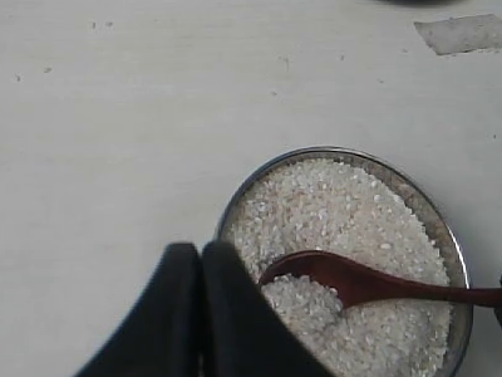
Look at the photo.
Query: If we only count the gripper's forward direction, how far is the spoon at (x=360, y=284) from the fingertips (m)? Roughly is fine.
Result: 0.18
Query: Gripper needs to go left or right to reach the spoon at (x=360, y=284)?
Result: right
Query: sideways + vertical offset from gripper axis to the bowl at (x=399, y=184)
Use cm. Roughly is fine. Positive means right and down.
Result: [12, 8]
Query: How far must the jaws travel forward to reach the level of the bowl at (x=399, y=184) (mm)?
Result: 219
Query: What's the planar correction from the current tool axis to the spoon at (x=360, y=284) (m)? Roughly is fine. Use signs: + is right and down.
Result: [0.09, 0.12]
